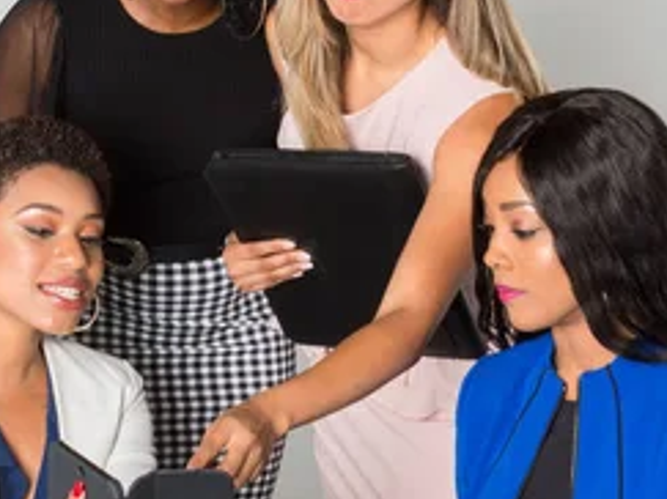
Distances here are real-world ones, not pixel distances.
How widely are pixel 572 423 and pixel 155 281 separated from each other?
95cm

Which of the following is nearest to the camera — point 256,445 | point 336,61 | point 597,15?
point 256,445

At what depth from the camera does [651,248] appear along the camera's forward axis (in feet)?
9.16

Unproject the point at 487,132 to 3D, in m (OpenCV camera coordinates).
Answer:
(0.22, -0.17, 3.23)

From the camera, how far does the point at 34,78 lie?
353 cm

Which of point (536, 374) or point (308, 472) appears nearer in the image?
point (536, 374)

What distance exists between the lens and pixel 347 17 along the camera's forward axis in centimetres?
335

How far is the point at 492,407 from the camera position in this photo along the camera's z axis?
2.95m

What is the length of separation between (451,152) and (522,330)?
413 millimetres

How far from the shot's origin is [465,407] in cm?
299

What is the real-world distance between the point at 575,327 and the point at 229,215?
29.5 inches

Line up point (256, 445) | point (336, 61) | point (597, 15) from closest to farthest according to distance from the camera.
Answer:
point (256, 445), point (336, 61), point (597, 15)

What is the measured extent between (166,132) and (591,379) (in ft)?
3.38

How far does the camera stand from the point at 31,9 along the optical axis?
3519 mm

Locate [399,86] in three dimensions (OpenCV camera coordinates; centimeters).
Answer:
(10, -25, 340)

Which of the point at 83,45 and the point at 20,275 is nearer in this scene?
the point at 20,275

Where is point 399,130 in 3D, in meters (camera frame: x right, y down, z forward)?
(0.10, -0.18, 3.38)

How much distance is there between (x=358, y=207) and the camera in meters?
3.26

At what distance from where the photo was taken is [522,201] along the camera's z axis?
2.84 m

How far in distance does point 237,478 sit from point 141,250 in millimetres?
860

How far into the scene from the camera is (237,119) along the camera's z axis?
358 centimetres

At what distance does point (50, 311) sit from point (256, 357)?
761mm
